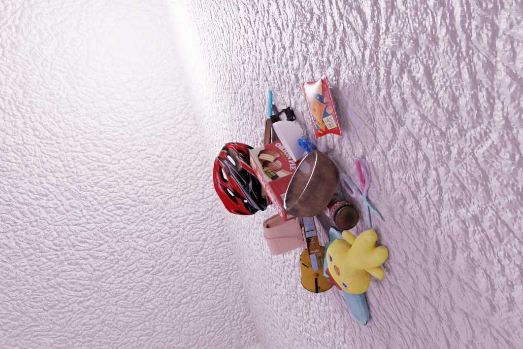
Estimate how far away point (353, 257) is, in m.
0.971
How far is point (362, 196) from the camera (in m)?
0.962
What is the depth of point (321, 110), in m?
0.954
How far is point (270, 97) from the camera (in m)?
1.327
